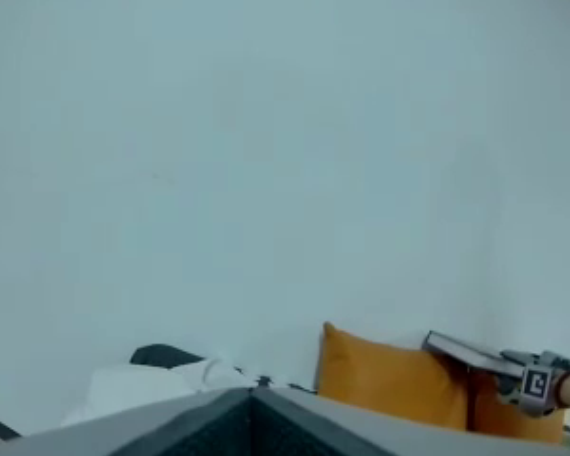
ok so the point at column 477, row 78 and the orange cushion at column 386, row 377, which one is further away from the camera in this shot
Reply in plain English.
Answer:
The point at column 477, row 78, I'd say.
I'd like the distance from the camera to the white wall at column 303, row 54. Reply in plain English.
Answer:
About 0.624 metres from the camera.
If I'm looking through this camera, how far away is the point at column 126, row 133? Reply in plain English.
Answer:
Looks like 0.593 metres.
